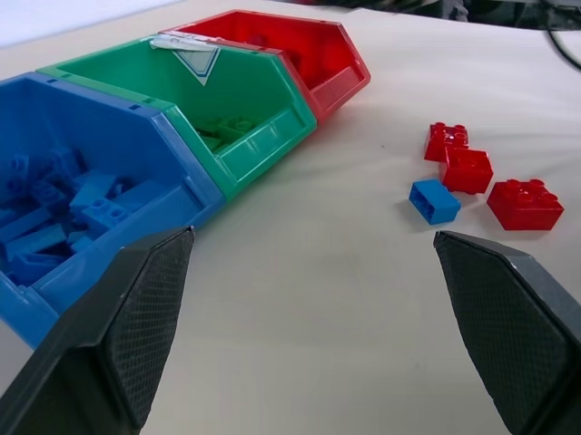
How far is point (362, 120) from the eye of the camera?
0.36 metres

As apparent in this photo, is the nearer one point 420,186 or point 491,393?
point 491,393

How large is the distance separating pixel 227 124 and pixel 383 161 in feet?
0.45

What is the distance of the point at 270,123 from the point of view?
263 mm

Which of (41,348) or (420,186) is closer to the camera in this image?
(41,348)

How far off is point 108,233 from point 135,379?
0.13 meters

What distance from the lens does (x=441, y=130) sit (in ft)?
1.01

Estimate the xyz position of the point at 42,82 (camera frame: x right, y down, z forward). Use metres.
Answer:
(-0.166, -0.092, 0.237)

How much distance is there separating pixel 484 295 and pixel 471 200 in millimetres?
211

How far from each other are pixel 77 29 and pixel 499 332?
0.80m

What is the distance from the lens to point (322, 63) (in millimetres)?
385

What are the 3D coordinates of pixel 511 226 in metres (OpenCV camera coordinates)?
(0.148, 0.005, 0.238)

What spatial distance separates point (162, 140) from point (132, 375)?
0.549 feet

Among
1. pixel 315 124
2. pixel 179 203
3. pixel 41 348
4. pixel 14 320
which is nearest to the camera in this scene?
pixel 41 348

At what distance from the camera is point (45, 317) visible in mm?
146

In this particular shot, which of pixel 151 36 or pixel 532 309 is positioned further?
pixel 151 36

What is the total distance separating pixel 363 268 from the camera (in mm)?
219

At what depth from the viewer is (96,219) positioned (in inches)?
7.90

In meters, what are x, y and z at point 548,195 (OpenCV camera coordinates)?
(0.170, -0.016, 0.233)

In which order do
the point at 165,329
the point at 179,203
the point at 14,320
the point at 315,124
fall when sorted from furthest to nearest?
1. the point at 315,124
2. the point at 179,203
3. the point at 14,320
4. the point at 165,329

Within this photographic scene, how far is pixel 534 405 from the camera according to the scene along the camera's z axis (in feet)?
0.21

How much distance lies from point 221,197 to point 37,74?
6.33 inches

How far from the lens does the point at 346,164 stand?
0.999 feet
